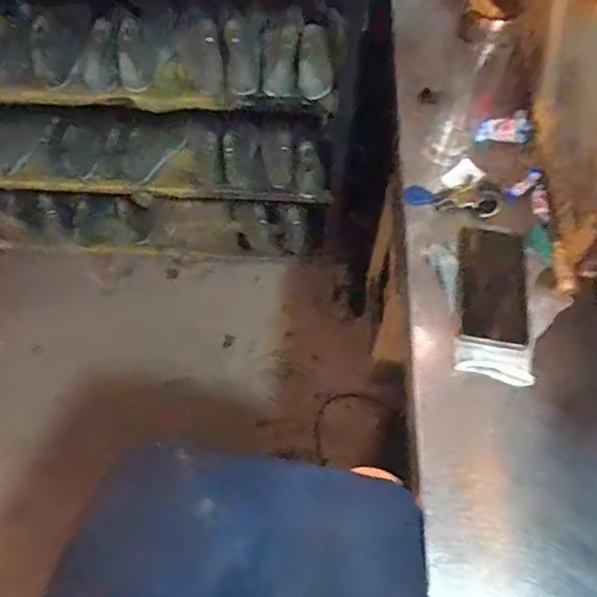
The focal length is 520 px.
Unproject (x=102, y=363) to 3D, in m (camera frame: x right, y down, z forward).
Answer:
(-0.555, 0.184, 1.453)

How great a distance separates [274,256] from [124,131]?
18.19 inches

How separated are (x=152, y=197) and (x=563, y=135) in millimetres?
892

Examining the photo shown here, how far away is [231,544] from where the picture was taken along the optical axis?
446mm

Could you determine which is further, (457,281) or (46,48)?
(46,48)

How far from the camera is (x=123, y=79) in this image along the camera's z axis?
0.958 meters

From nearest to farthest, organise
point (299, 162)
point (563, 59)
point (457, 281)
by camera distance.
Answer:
1. point (457, 281)
2. point (563, 59)
3. point (299, 162)

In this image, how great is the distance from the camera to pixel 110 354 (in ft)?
4.732

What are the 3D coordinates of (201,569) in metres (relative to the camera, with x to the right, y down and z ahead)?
(-0.083, 0.232, 0.433)

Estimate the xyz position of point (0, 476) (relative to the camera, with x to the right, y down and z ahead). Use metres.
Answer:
(-0.775, 0.462, 1.309)

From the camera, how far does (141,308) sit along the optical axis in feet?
4.707

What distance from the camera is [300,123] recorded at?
1041 mm

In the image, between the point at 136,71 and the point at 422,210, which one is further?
the point at 136,71

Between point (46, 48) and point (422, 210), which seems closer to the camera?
point (422, 210)

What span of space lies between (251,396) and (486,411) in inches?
28.42

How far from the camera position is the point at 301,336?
133.8cm

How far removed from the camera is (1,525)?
130.7cm

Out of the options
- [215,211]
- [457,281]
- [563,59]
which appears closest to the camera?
[457,281]

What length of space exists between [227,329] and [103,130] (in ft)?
1.879

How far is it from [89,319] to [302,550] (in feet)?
4.850

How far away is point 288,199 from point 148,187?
1.100 ft

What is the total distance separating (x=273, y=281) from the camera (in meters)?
1.359

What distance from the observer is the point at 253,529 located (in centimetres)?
45.4
